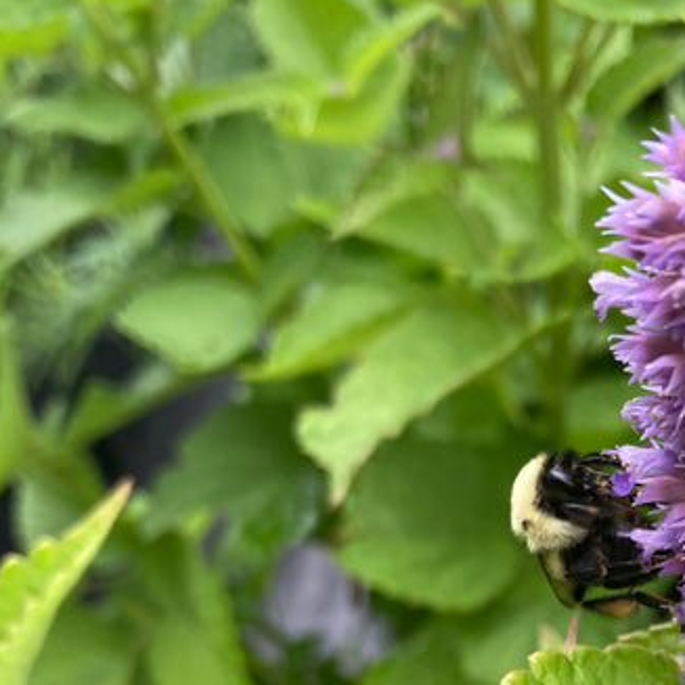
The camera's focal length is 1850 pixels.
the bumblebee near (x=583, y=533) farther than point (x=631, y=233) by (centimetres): 4.1
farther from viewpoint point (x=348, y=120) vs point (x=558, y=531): point (x=348, y=120)
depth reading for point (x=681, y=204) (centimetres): 12.1
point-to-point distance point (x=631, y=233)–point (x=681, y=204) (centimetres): 0.4
